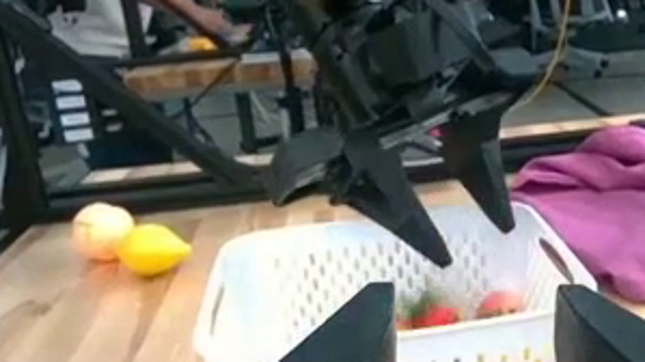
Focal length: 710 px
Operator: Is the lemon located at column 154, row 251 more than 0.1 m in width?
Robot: No.
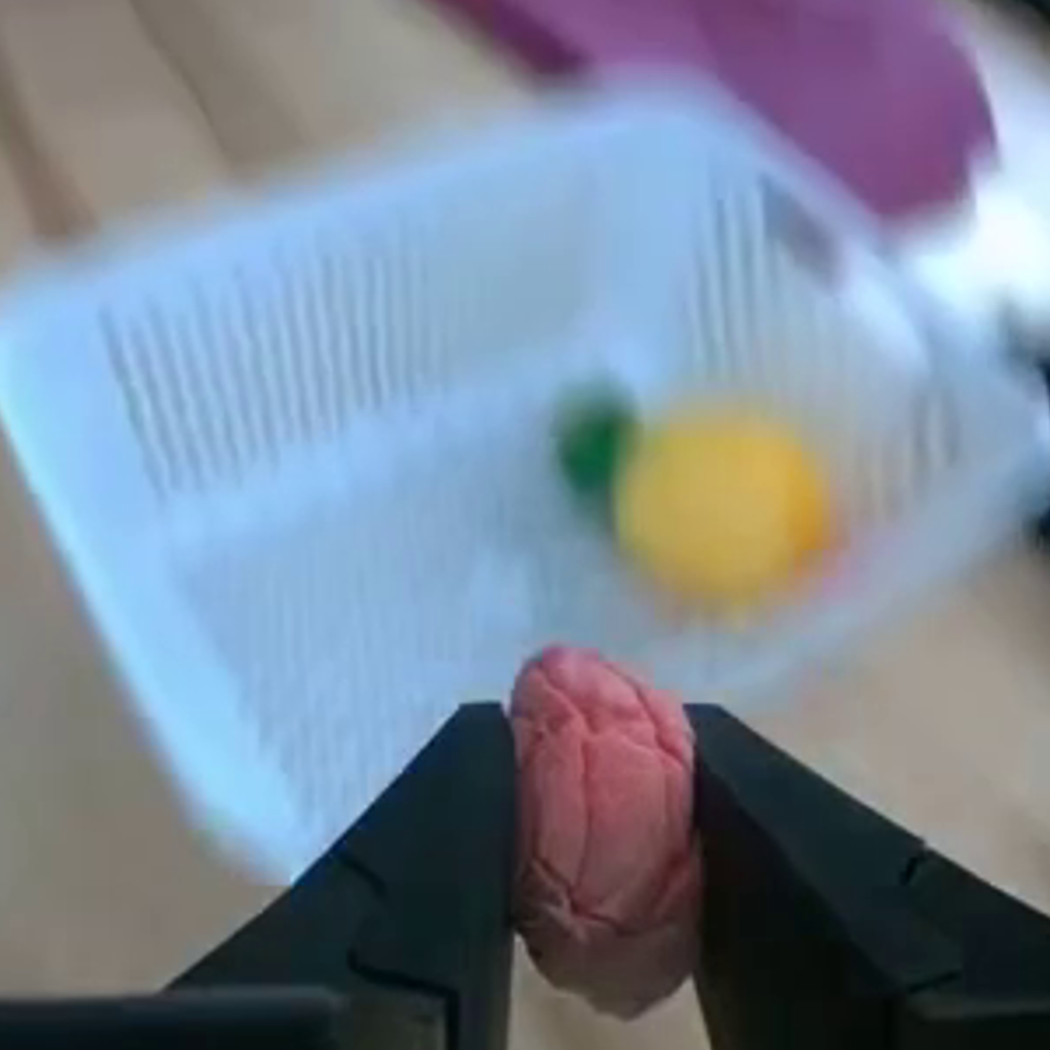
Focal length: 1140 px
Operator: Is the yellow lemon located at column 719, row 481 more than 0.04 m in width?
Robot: Yes.
